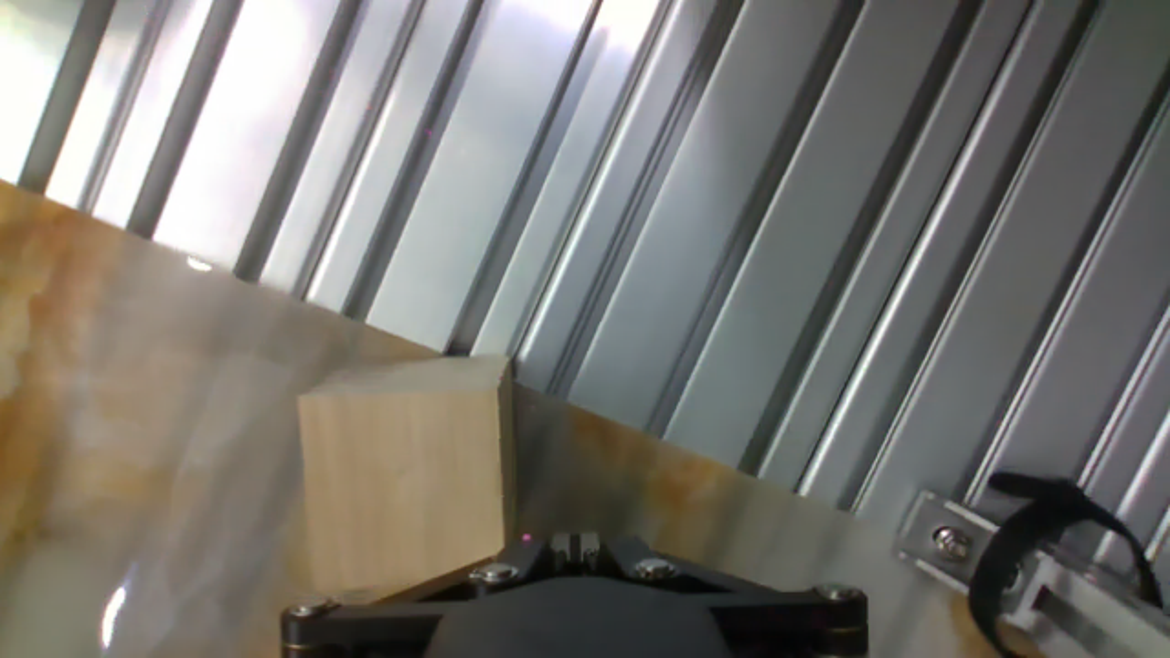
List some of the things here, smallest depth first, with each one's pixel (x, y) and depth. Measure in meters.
1. wooden block: [410, 466], 0.247 m
2. silver metal bracket: [1057, 598], 0.282 m
3. black strap: [1053, 507], 0.296 m

